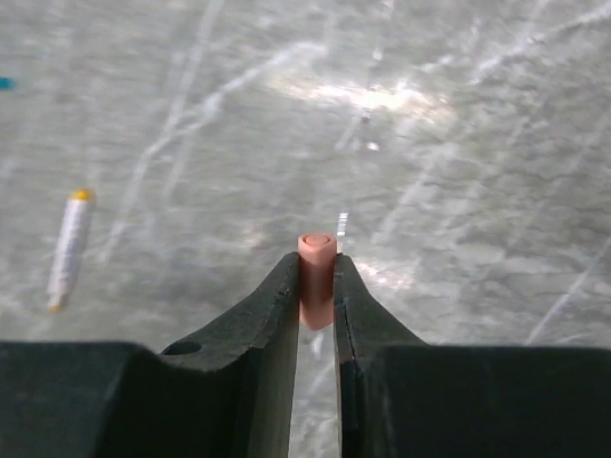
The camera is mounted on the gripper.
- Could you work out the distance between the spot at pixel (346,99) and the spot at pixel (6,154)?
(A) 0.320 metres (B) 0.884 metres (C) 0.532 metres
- A
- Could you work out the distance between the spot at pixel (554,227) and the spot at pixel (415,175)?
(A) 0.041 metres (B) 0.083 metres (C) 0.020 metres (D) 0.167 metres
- B
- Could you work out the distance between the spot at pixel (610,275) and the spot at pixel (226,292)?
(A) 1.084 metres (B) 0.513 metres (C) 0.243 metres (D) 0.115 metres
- C
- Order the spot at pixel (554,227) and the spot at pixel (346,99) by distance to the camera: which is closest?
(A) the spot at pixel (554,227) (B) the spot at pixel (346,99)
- A
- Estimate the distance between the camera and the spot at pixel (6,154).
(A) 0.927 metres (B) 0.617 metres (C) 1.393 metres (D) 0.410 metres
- D
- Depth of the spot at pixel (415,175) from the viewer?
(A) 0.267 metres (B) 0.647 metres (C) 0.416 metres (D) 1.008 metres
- A
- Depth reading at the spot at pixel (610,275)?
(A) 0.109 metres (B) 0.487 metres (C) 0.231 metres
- C
